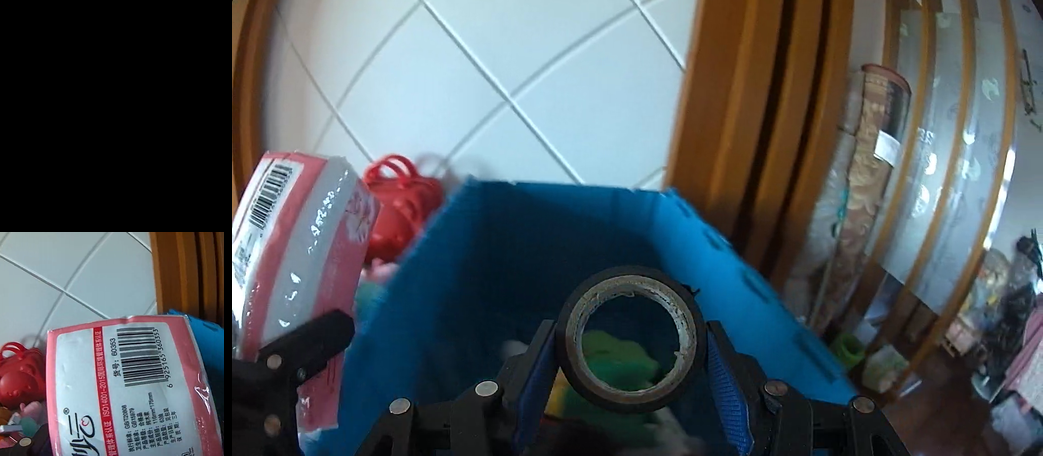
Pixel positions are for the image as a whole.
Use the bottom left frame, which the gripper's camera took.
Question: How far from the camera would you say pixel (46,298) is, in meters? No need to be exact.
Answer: Approximately 0.71 m.

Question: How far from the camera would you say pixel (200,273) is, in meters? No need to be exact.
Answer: Approximately 0.74 m.

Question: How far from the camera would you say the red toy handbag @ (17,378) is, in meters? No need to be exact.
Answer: Approximately 0.62 m.

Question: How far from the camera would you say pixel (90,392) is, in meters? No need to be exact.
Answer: Approximately 0.08 m.

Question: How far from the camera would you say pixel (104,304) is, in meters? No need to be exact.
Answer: Approximately 0.80 m.

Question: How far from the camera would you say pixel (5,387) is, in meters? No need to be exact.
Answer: Approximately 0.61 m.

